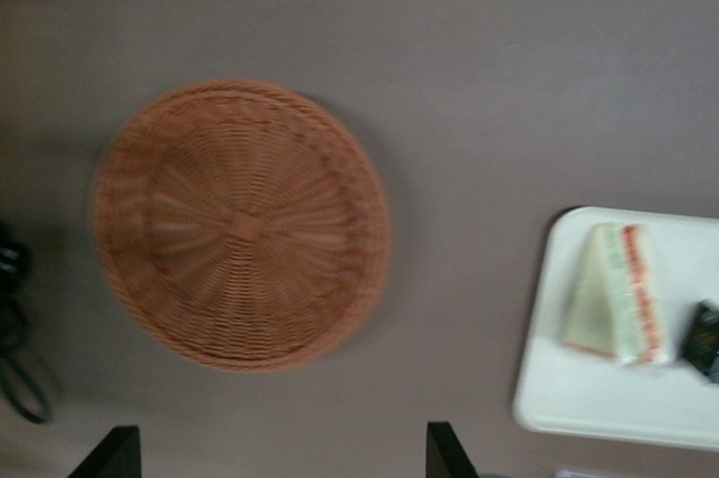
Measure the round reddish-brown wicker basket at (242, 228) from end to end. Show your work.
Actual size ≈ 29.0 cm
Endpoints: (94, 225), (389, 225)
Apparent size = 389 − 94 = 295 px
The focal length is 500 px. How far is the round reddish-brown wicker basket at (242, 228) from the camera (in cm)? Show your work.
Depth = focal length × actual size ÷ apparent size = 500 × 29.0 ÷ 295 = 49.2 cm
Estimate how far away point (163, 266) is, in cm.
53.7
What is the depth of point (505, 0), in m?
0.465
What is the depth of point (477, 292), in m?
0.541
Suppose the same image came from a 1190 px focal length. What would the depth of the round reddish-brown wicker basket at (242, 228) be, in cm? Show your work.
Depth = focal length × actual size ÷ apparent size = 1190 × 29.0 ÷ 295 = 117.0 cm
